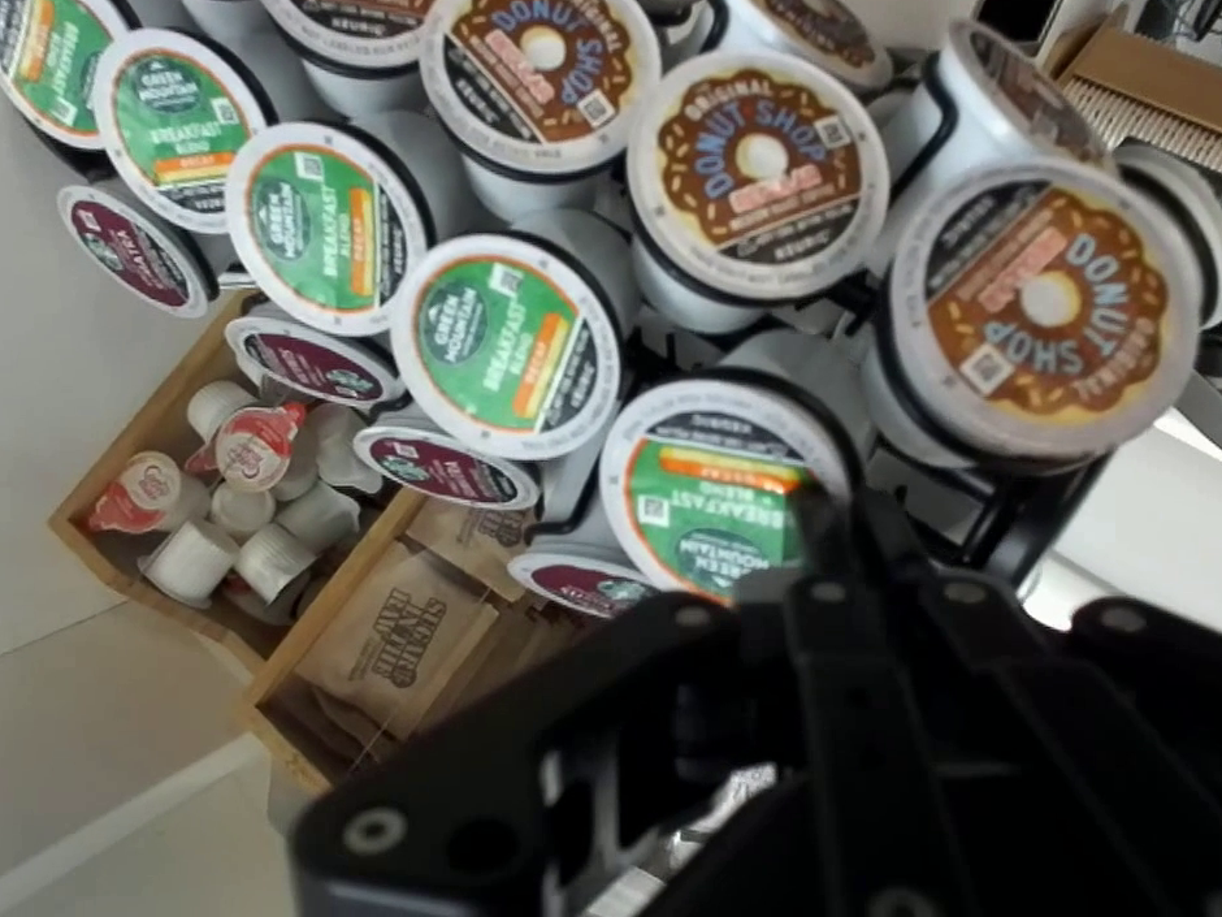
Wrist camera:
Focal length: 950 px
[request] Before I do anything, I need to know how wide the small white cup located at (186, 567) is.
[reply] 2.7 cm
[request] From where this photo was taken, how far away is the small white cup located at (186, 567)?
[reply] 40.3 cm
